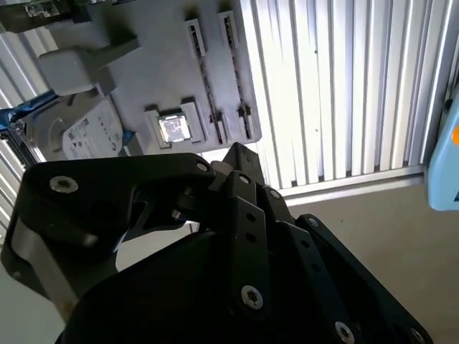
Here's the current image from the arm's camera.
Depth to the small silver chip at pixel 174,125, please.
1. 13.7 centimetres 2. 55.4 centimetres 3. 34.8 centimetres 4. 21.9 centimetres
3.
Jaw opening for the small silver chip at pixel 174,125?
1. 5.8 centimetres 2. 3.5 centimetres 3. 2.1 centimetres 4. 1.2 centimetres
2.
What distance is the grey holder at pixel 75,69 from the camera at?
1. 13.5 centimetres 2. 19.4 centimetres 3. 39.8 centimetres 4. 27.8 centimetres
2.
